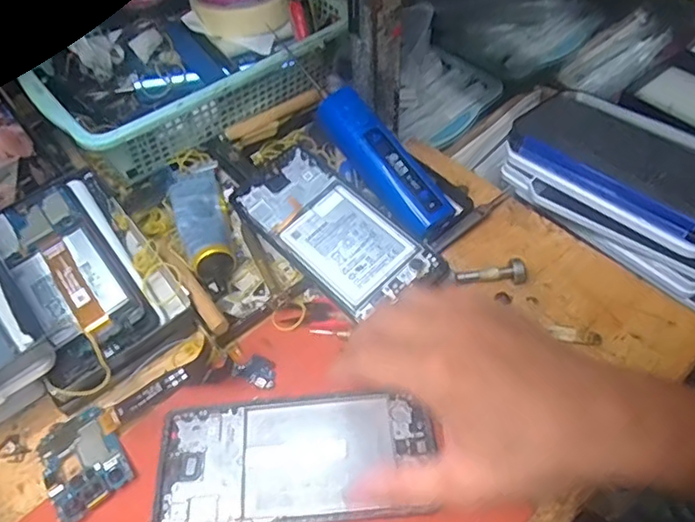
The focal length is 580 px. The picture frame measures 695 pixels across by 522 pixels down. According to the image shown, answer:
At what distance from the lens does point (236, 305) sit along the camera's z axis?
411 millimetres

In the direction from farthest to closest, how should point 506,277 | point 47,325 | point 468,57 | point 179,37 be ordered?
point 468,57
point 179,37
point 506,277
point 47,325

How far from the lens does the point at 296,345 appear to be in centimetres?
38.9

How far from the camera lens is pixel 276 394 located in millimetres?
367

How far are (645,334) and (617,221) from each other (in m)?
0.09

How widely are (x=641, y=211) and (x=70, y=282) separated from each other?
1.314 ft

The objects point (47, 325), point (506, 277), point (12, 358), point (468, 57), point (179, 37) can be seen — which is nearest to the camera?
point (12, 358)

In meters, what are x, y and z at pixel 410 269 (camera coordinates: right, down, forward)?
(0.043, 0.006, 0.396)

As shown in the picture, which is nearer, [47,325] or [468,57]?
[47,325]

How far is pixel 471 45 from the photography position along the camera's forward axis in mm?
722

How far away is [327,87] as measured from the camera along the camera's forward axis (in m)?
0.51

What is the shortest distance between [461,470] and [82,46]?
1.470ft

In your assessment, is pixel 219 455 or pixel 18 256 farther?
pixel 18 256

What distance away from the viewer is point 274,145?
0.49m

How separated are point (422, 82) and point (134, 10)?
316 millimetres

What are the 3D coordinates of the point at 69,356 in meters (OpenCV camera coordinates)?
(-0.174, 0.060, 0.361)

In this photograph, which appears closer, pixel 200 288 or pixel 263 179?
pixel 200 288

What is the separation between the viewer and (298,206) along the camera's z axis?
1.406ft

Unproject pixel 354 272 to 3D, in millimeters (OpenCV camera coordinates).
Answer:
(5, 8, 399)

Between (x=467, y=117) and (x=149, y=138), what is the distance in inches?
14.66

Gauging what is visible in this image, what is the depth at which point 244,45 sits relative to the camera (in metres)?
0.50

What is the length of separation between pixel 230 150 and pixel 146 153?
6.8 cm

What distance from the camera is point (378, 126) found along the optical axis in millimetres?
431
